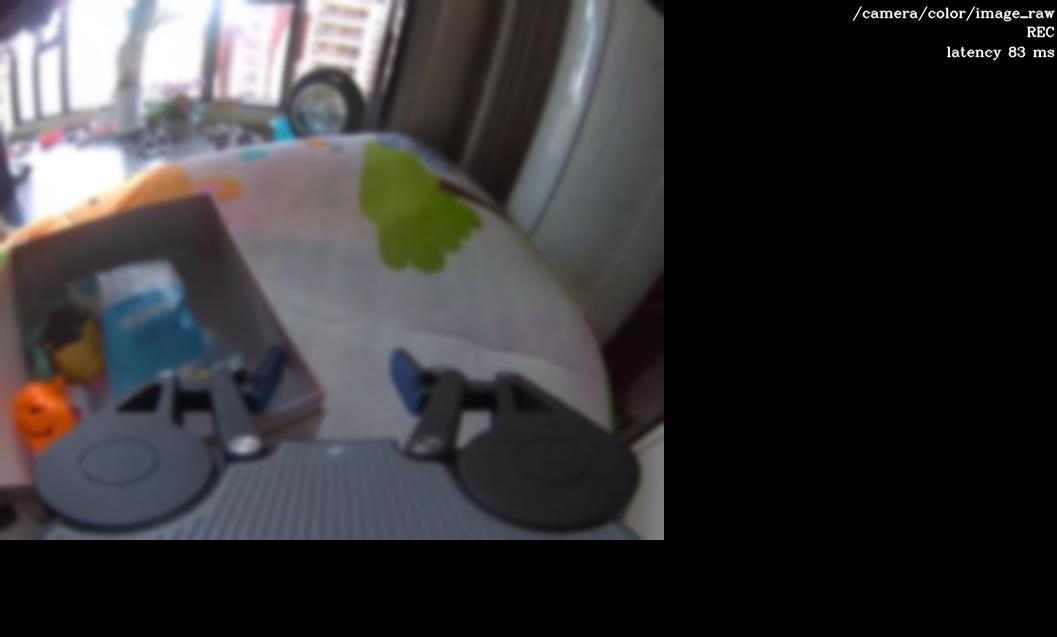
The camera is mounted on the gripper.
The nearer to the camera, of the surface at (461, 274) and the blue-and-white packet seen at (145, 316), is the blue-and-white packet seen at (145, 316).
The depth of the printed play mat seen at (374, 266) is 28.2 cm.
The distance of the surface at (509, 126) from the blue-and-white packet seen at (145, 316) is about 62.4 cm.
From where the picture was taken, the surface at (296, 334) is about 22.4 cm away.
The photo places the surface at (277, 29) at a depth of 167.2 cm.
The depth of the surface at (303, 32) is 166.9 cm.
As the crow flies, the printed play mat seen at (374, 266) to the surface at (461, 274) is 8.6 cm.
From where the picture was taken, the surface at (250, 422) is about 6.6 cm away.
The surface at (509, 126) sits 46.7 cm from the camera.
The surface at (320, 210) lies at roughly 32.6 cm from the camera.
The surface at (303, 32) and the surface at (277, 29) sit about 20.8 cm from each other.
